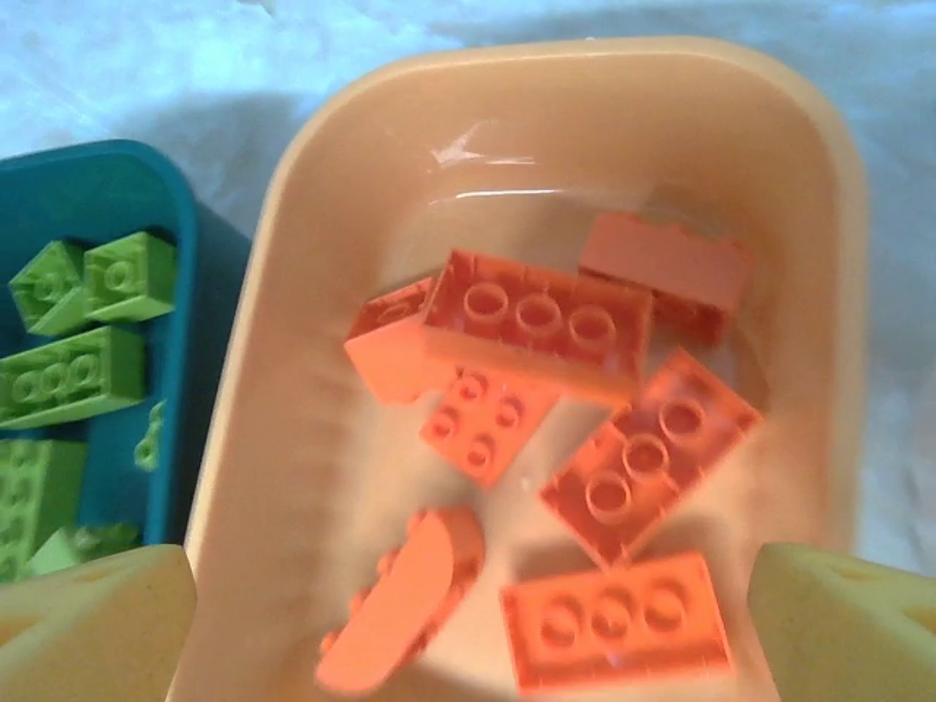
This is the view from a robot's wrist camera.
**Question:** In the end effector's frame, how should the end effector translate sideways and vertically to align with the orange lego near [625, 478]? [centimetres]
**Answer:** It's 4.7 centimetres right and 3.5 centimetres down.

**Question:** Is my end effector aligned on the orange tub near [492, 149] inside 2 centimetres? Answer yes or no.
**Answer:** no

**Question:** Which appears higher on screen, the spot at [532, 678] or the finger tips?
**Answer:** The finger tips are higher in the camera image.

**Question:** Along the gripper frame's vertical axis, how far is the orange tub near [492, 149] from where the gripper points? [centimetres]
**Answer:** Shift 5.0 centimetres up.

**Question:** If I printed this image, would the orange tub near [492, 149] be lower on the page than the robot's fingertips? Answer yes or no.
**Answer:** No.

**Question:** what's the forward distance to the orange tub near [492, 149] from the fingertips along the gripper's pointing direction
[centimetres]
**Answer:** Close to 14.6 centimetres.

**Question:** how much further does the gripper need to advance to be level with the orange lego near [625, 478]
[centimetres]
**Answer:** It's 7.0 centimetres.

